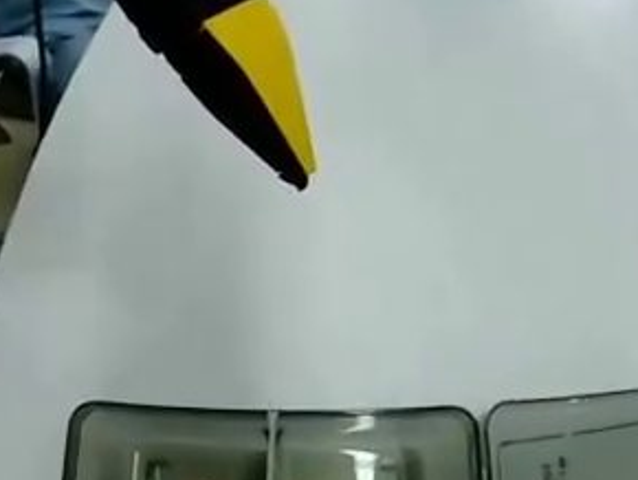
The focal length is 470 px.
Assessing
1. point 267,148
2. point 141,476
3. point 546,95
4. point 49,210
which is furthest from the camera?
point 546,95

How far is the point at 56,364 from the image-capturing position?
0.16 m

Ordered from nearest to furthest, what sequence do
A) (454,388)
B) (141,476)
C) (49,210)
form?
(141,476), (454,388), (49,210)

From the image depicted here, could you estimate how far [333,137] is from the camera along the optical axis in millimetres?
241

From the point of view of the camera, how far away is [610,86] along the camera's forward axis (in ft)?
1.01

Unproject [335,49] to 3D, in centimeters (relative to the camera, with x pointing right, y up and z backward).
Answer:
(1.3, 12.6, -29.0)

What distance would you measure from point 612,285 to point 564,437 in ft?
0.35

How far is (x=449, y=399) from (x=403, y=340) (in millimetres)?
30

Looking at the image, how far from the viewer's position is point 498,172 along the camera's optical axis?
23.7 cm

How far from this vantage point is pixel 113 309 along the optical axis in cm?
17.9

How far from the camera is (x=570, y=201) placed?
0.23 metres

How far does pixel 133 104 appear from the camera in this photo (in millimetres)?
252

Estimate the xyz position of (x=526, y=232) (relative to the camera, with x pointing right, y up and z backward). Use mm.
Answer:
(103, 6, -215)

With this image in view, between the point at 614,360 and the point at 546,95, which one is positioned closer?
the point at 614,360

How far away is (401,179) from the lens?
0.23m

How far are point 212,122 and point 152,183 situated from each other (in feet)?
0.17

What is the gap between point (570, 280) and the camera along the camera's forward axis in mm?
202

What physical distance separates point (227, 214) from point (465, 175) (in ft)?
0.40

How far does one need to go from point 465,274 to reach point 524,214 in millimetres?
55

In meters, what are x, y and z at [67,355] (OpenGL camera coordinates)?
(-0.102, -0.046, -0.165)

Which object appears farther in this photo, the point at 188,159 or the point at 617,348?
the point at 188,159

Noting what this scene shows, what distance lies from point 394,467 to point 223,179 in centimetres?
15.0

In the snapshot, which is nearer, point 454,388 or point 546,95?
point 454,388
